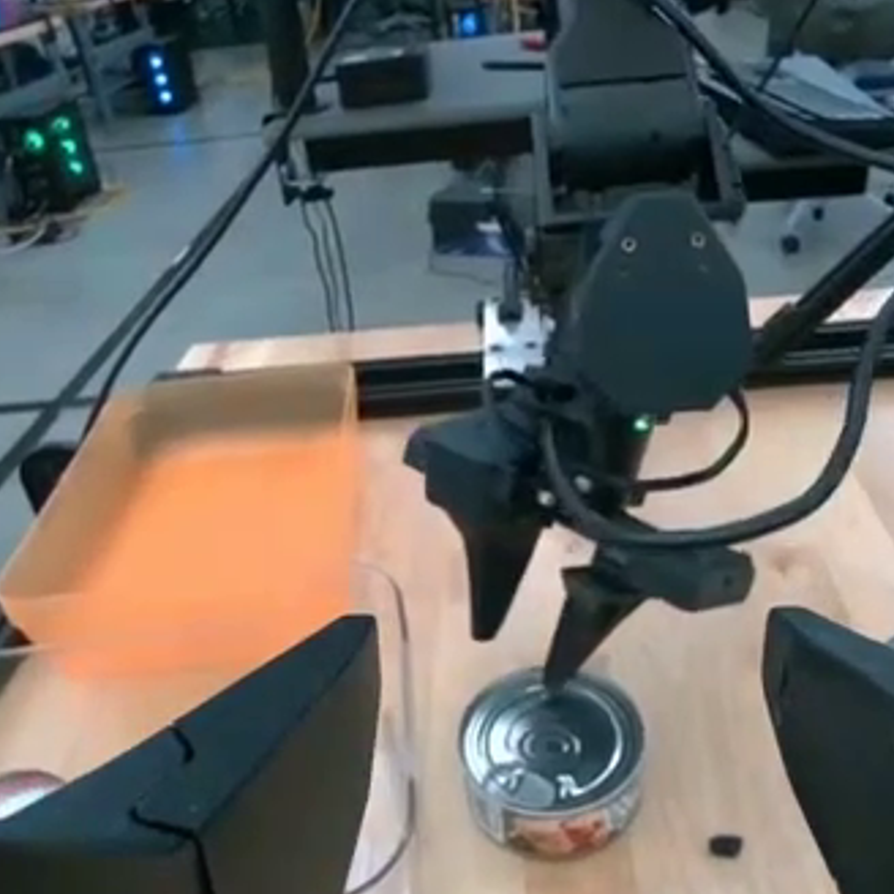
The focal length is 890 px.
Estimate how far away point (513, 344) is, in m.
0.763
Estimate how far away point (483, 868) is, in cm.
38.8
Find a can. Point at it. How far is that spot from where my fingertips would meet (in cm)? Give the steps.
Where the fingertips would meet: at (569, 640), depth ≈ 11.0 cm
Can: at (549, 740), depth ≈ 39.8 cm
Forward = object depth − fingertip depth = 39.8 − 11.0 = 28.8 cm
Right of the fingertips ≈ 1.8 cm
Down from the fingertips ≈ 9.5 cm
Straight-line distance = √(forward² + right² + down²) = √(28.8² + 1.8² + 9.5²) = 30.4 cm
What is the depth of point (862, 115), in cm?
99.8
